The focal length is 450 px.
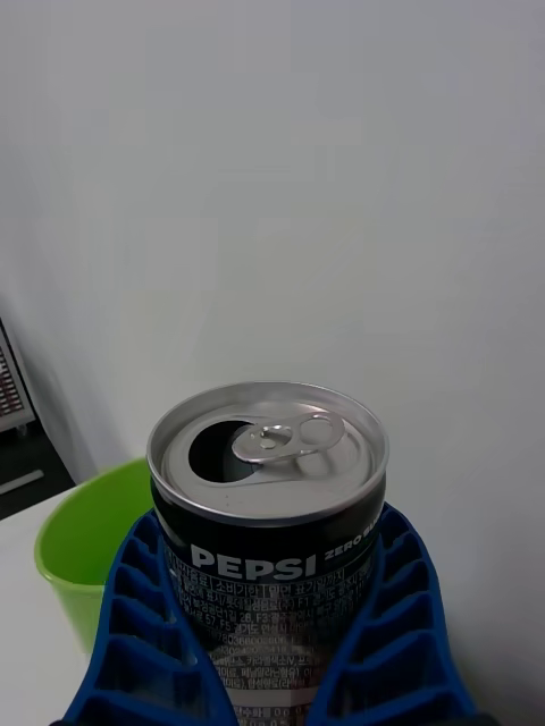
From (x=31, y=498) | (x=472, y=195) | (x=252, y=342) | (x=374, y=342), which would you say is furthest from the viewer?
(x=31, y=498)

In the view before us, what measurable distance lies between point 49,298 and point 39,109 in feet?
1.48

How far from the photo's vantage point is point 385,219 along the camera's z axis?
200 mm

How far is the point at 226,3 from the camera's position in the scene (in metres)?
0.24

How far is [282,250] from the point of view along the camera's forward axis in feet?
0.87

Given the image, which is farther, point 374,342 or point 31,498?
point 31,498

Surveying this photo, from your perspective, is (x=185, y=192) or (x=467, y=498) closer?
(x=467, y=498)

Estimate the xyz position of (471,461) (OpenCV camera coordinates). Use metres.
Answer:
(0.093, 0.043, 0.203)

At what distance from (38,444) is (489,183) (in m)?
3.41

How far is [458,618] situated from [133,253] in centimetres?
42.1

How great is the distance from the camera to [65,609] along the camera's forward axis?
12.15 inches

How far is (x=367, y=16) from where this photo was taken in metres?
0.18

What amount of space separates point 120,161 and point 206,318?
0.18 meters

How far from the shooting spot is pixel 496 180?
0.16m

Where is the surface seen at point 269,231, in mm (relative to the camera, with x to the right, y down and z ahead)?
(1, -81, 270)

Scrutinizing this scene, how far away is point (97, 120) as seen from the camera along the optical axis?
435 mm

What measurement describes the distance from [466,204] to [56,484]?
2847mm

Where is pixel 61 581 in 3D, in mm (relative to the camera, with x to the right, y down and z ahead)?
(-133, 139, 285)

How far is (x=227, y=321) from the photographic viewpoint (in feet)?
1.15

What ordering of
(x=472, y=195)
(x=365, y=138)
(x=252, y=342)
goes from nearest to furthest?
(x=472, y=195) → (x=365, y=138) → (x=252, y=342)

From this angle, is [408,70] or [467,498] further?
[467,498]

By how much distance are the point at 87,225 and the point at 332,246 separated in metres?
0.44

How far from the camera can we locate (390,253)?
203 mm
